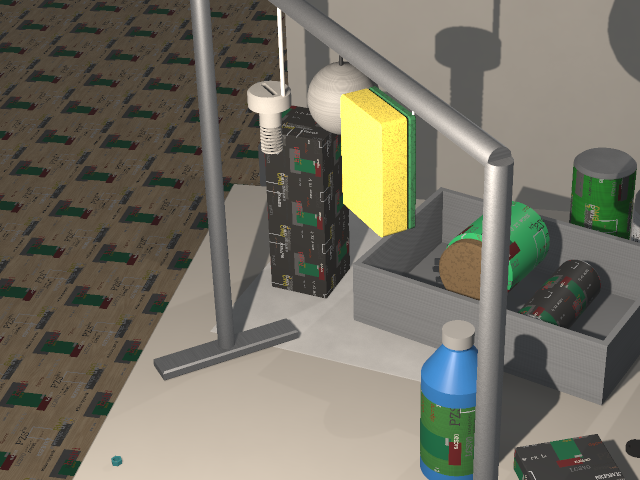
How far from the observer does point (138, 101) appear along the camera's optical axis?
4.162 m

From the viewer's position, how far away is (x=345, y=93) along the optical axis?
105.9 cm

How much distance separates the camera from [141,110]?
410.9 cm

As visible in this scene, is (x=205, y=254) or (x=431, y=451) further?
(x=205, y=254)

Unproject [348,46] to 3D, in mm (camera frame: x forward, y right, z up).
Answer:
(1037, 21, 143)

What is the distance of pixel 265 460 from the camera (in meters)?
1.382

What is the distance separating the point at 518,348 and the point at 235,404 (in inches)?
11.87

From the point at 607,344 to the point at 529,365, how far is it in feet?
0.324

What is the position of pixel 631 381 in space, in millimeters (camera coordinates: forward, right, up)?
(1473, 328, -149)

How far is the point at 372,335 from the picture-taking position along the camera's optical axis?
1.555 metres

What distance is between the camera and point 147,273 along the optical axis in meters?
3.353

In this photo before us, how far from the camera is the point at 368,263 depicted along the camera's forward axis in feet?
5.116

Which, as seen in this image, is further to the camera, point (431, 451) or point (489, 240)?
point (431, 451)

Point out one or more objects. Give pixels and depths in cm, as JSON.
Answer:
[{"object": "can", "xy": [603, 191], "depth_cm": 163.9}, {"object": "bolt", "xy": [269, 111], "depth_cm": 119.4}]

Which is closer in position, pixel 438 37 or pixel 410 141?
pixel 410 141

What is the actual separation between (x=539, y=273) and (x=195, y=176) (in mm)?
2202

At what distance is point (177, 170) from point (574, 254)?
90.17 inches

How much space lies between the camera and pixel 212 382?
1492mm
